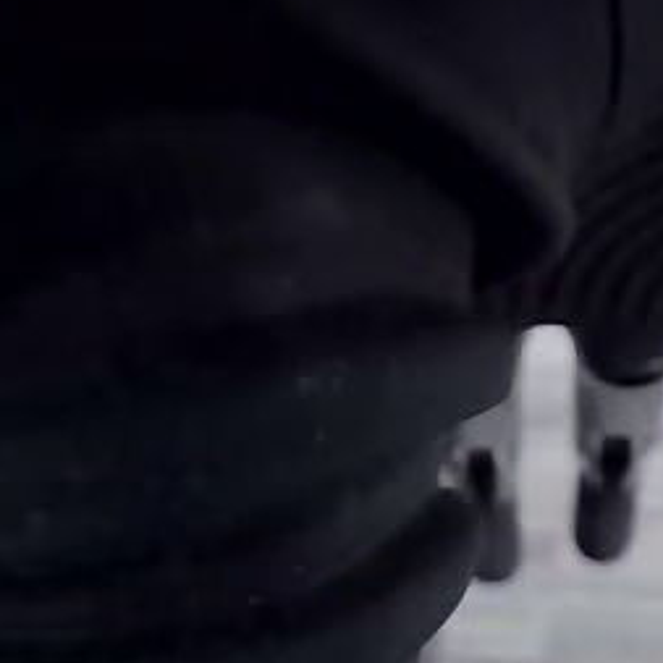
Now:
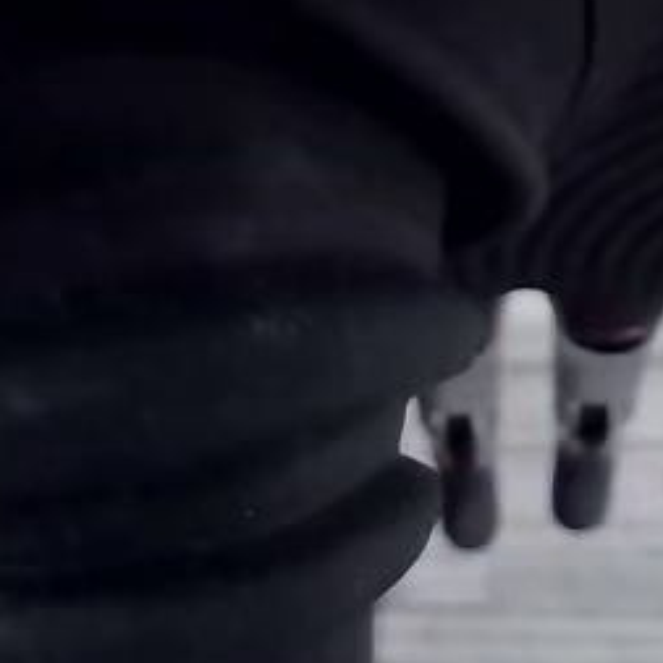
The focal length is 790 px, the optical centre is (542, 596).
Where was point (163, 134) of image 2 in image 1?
on the gripper
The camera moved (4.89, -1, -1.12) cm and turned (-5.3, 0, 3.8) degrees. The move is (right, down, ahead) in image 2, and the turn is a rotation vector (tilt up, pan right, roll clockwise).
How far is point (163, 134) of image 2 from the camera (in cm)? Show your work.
Match in image 1: it moves with the camera, so can't triangulate
Depth by eye ≈ 4.0 cm
